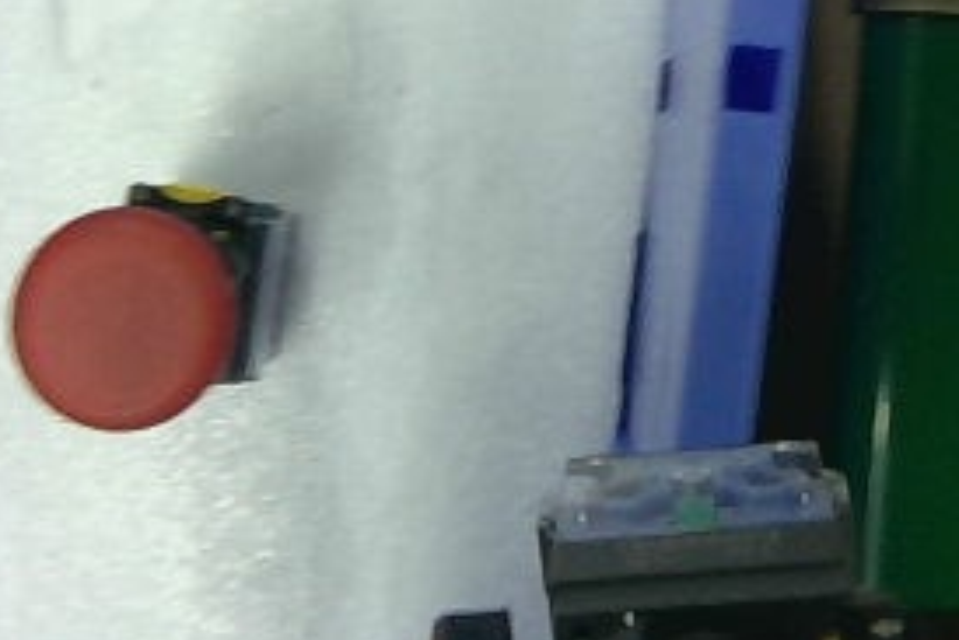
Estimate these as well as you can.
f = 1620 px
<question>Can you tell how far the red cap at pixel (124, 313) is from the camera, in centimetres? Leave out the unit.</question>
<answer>27.6</answer>
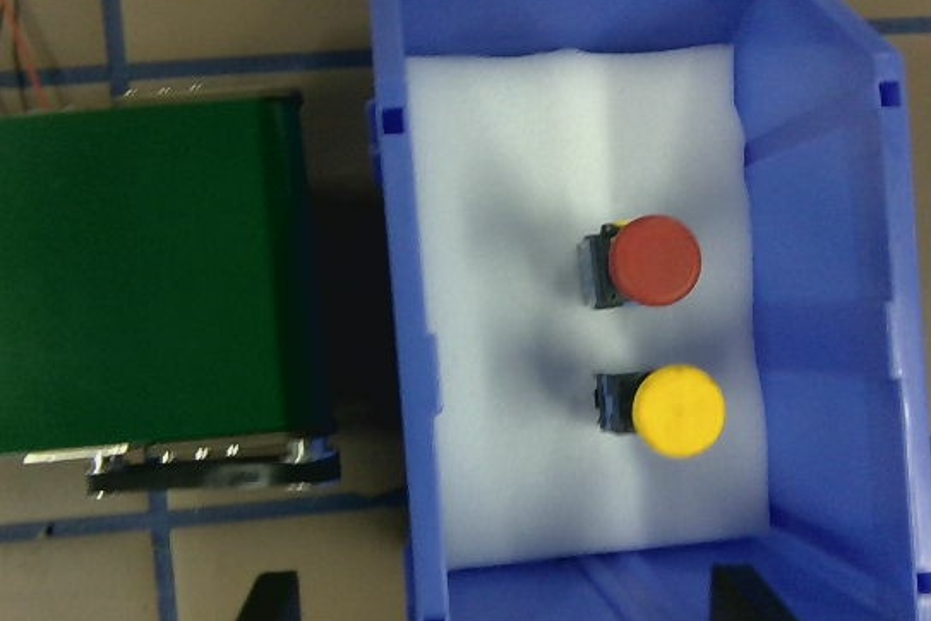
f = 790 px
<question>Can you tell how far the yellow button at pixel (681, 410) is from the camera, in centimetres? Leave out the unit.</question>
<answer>32.4</answer>
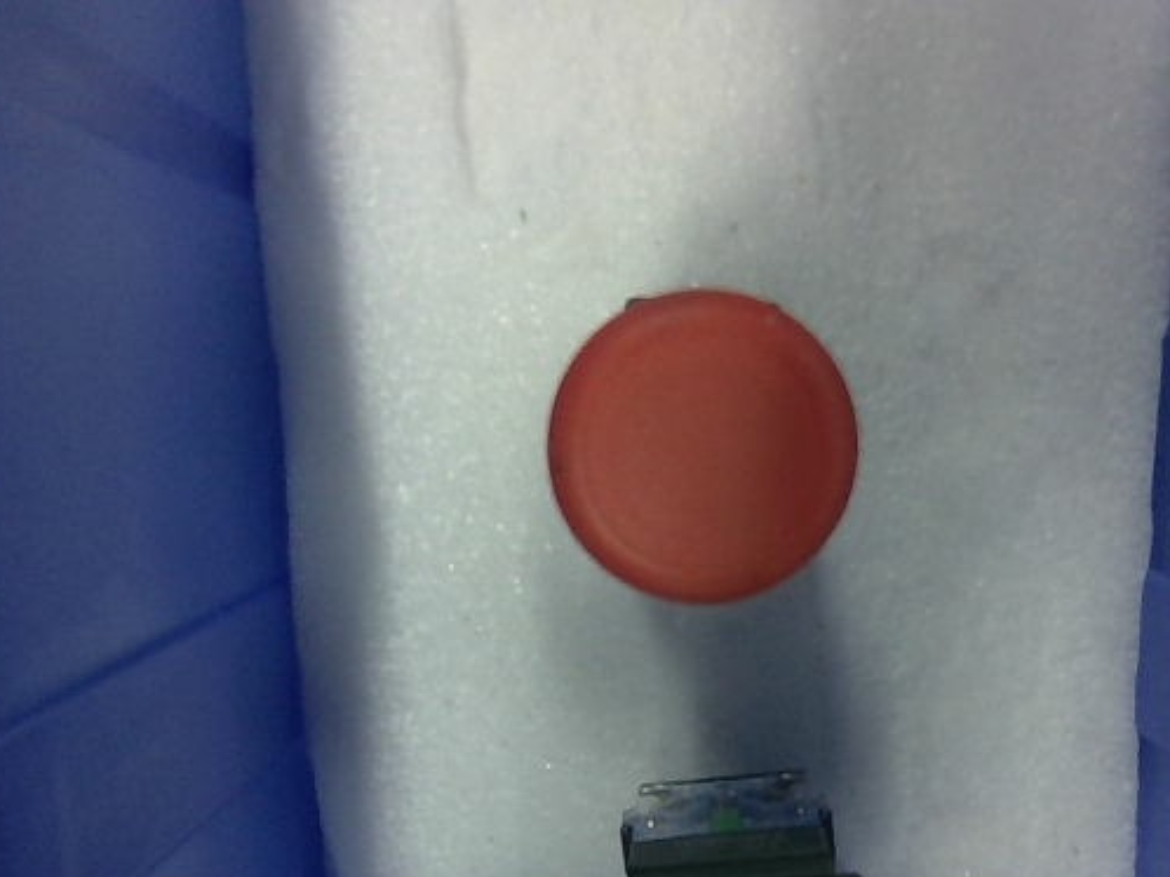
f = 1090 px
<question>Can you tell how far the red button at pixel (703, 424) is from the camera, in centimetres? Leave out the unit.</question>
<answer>13.7</answer>
